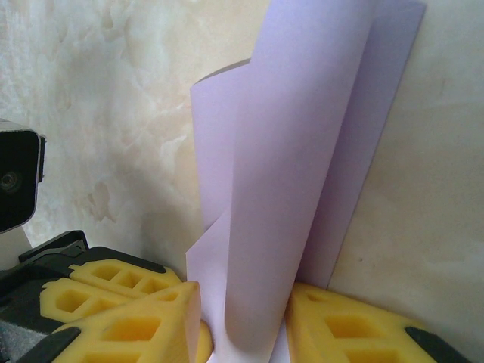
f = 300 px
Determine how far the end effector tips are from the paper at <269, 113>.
About 5.9 cm.
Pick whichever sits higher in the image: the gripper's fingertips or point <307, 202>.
Point <307, 202>.
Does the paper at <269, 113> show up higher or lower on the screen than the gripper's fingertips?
Higher.
